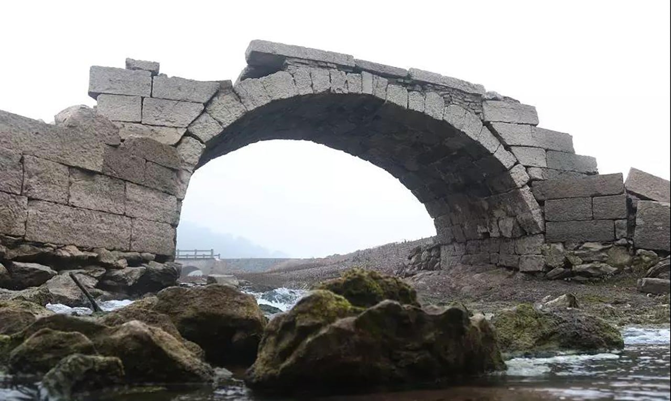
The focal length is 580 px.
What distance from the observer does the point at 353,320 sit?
8.02 feet

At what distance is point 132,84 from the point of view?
6.79 meters

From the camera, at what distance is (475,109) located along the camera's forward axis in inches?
340

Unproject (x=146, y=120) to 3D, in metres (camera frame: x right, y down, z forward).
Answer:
(-2.21, -0.94, 6.75)

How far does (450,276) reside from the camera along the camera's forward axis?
1006 centimetres

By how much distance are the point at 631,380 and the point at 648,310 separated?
389cm

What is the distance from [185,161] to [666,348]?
5.48 m

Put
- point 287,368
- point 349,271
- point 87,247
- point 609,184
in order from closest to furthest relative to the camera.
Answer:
point 287,368 → point 349,271 → point 87,247 → point 609,184

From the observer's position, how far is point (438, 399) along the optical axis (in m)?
2.24

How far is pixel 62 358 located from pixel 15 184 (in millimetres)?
3680

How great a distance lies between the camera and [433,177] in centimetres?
1037

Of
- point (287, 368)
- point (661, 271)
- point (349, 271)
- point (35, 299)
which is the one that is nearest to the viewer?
point (287, 368)

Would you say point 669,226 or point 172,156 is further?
point 172,156

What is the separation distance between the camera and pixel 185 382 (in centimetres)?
263

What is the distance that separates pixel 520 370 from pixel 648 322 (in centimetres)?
259

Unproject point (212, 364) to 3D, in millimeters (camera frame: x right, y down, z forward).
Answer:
(-693, 918, 3234)

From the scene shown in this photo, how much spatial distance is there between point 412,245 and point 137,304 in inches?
624

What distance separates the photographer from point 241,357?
331 centimetres

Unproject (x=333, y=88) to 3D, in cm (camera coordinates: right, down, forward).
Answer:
(-2, -146, 752)

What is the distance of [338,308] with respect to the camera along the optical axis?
2680 millimetres

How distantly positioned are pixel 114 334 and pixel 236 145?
619 cm

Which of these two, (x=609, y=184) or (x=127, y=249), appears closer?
(x=127, y=249)

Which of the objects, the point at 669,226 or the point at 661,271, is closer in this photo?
the point at 669,226
